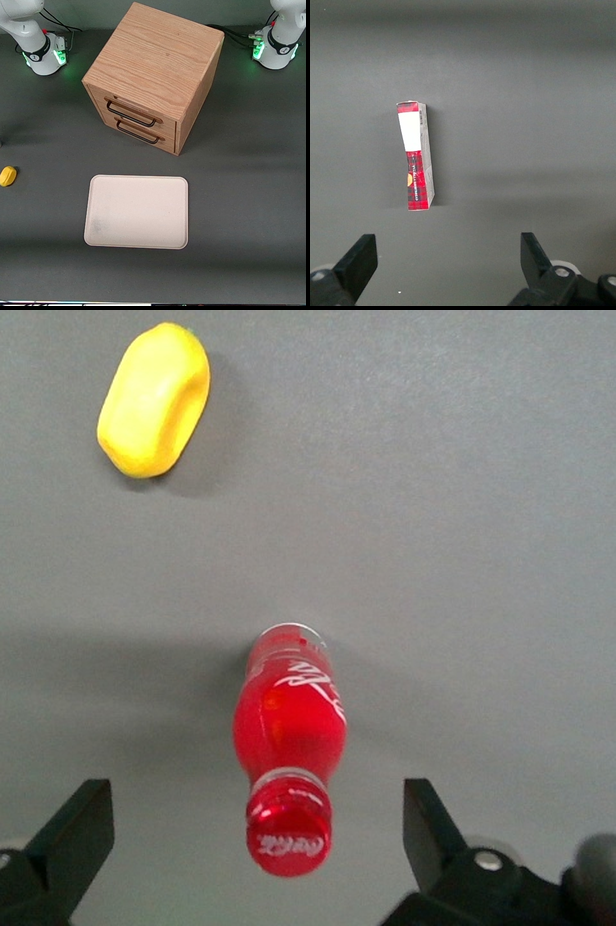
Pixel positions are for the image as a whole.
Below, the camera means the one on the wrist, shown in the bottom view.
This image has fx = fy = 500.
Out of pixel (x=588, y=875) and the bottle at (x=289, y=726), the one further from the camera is the bottle at (x=289, y=726).
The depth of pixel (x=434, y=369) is 29.4 cm.
